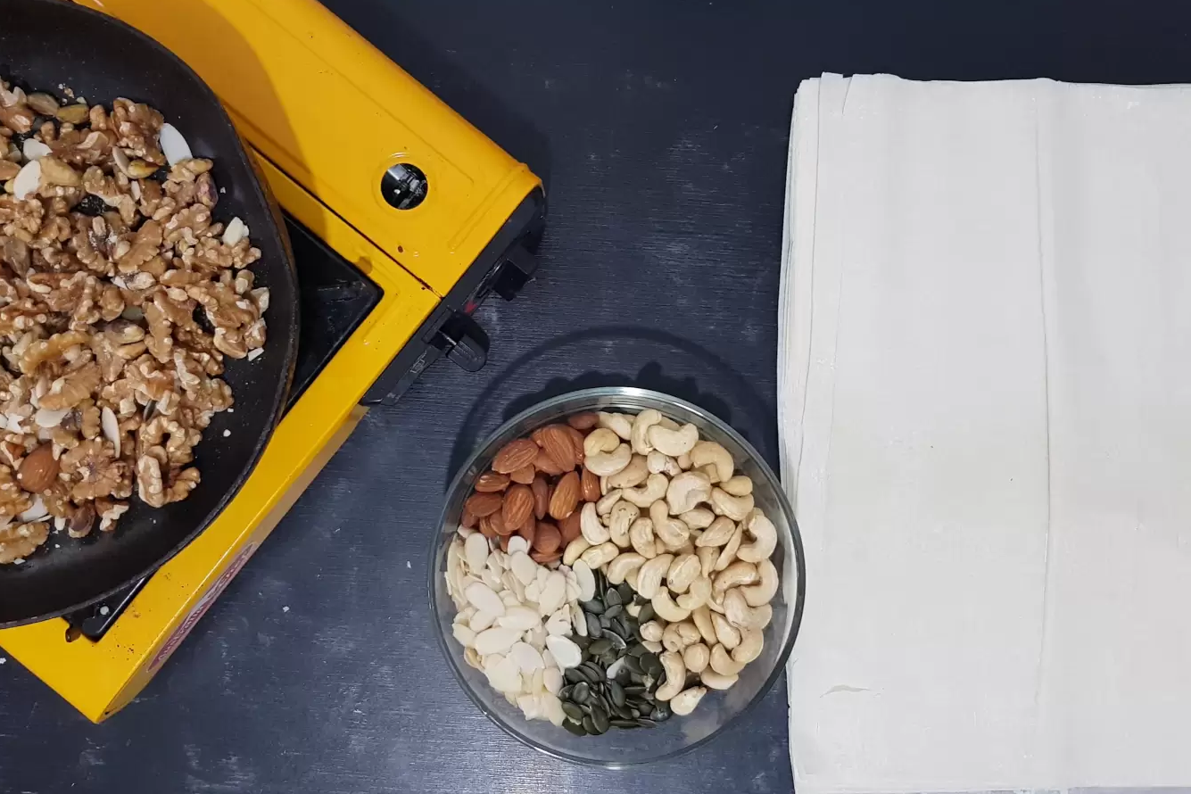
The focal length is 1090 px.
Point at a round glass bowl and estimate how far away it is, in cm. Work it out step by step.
Pixel: (712, 701)
Endpoints: (615, 387), (643, 761)
Span in pixels = √((643 − 615)² + (761 − 387)²) = 375 px
Physical span ≈ 18.0 cm
Distance = focal length × physical span ÷ span in pixels = 1090 × 18.0 ÷ 375 = 52.3 cm
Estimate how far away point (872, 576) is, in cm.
52.4
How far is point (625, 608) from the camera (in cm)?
50.6
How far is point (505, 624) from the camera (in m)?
0.506
